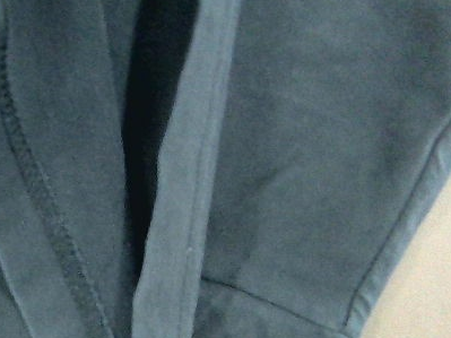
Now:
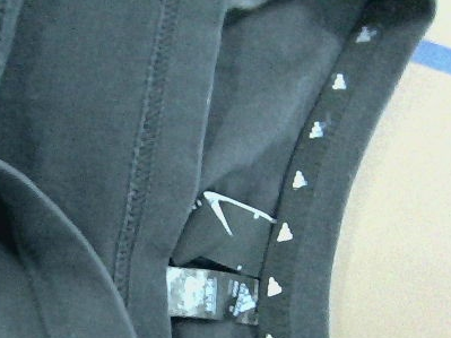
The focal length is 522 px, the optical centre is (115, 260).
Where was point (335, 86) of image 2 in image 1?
out of view
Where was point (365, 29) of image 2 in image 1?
out of view
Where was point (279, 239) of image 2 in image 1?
out of view
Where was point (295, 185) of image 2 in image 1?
out of view
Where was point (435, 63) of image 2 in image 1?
out of view
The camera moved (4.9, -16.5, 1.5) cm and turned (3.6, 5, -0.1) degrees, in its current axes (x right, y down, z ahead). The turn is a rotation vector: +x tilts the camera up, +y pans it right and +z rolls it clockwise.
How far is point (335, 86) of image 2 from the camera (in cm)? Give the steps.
In image 1: out of view, so can't triangulate
Depth by eye ≈ 19.1 cm
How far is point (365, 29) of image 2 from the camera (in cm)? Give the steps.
In image 1: out of view, so can't triangulate
Depth by eye ≈ 19.5 cm
